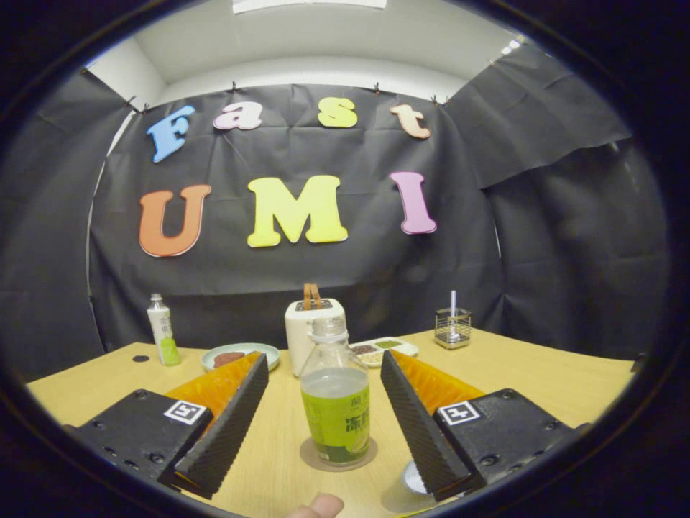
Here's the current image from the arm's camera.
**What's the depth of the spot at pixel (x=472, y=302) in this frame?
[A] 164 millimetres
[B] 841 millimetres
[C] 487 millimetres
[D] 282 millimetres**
B

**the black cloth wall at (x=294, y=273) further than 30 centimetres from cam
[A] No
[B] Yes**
B

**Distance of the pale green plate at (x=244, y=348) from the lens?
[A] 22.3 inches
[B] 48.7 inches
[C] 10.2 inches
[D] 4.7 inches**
A

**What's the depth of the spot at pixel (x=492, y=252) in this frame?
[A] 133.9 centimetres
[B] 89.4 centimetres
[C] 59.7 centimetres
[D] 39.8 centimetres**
B

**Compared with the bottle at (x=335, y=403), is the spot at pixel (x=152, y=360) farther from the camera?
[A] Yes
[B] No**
A

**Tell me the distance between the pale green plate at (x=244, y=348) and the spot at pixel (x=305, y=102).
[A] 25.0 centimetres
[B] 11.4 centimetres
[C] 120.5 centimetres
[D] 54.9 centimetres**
C

